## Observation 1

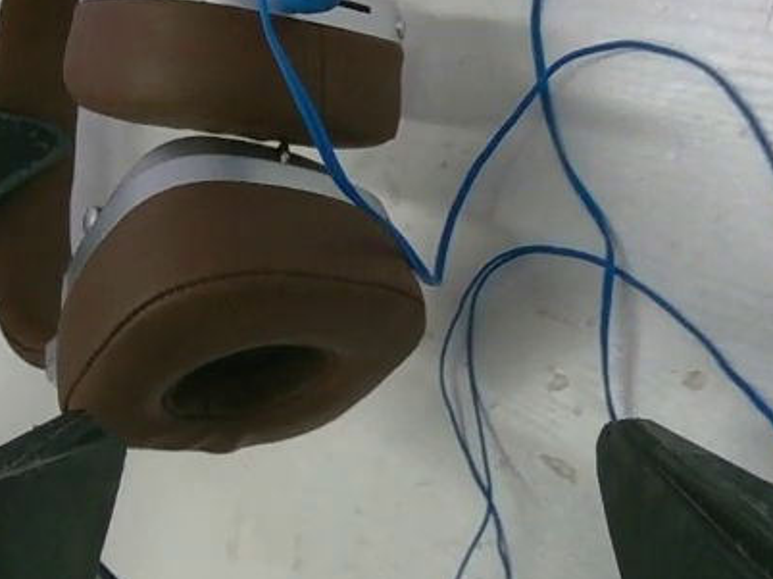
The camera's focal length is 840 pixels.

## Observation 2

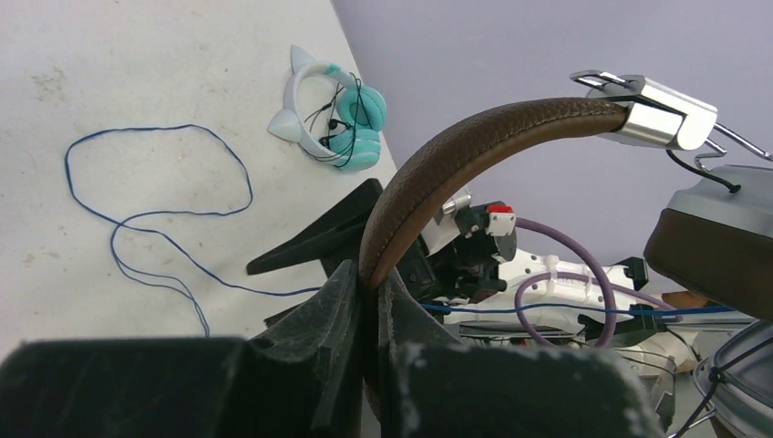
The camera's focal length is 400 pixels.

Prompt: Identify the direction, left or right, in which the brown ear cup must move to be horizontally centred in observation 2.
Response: Left.

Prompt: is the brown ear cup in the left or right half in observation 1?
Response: Left.

